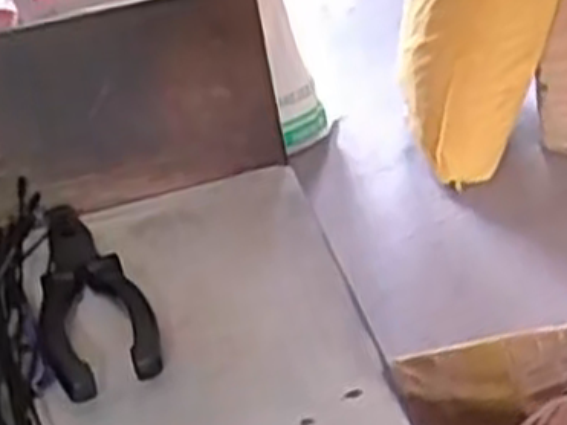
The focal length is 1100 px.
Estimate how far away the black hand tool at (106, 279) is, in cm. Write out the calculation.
Edge pixels: (84, 223), (138, 379)
Physical size across the view ≈ 8.1 cm
Size in pixels = √((138 − 84)² + (379 − 223)²) = 165 px
Distance = focal length × physical size ÷ size in pixels = 1100 × 8.1 ÷ 165 = 54.0 cm
